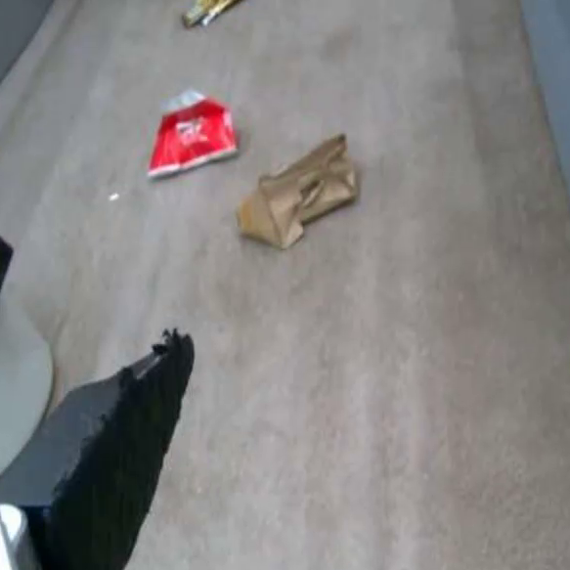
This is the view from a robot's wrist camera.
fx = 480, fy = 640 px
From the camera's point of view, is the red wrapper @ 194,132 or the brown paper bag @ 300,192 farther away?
red wrapper

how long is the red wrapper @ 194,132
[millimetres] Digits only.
147

